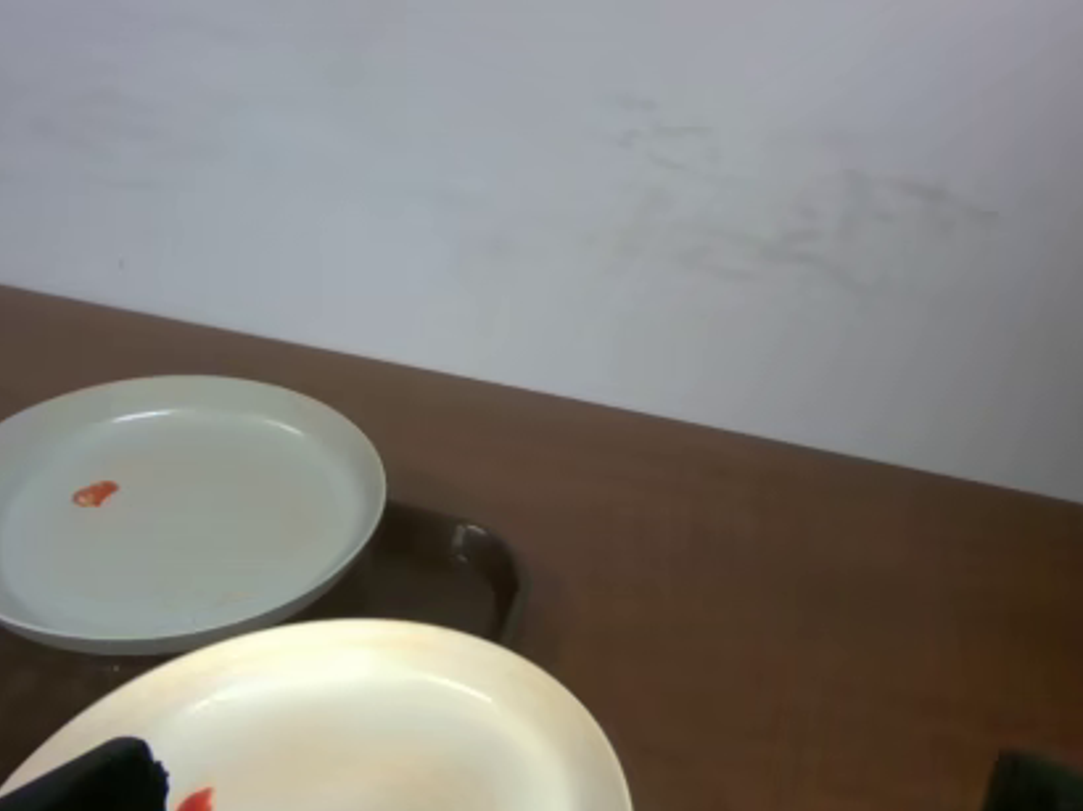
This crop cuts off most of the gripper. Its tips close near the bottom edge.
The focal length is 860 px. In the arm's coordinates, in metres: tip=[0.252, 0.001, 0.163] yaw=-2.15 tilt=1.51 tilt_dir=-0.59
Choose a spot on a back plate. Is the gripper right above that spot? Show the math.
Back plate: pixel (151, 508)
Going straight down, the gripper lands: below the picture
Offset right in the picture ≈ -0.173 m
Offset up in the picture ≈ 0.277 m
Picture right, in the arm's axes = (cos(yaw), sin(yaw)) = (cos(-2.15), sin(-2.15)) = (-0.547, -0.837)
Picture up, in the arm's axes = (-sin(yaw), cos(yaw)) = (0.837, -0.547)
Move = offset right × picture right + offset up × picture up = -0.173 × (-0.547, -0.837) + 0.277 × (0.837, -0.547) = (0.326, -0.007) m
Goal = tip + move = (0.252, 0.001) + (0.326, -0.007) = (0.578, -0.006) m
Distance to move = √(0.326² + (-0.007)²) = 0.326 m
Lined up (within 0.02 m)? 0.326 ≥ 0.02, so no
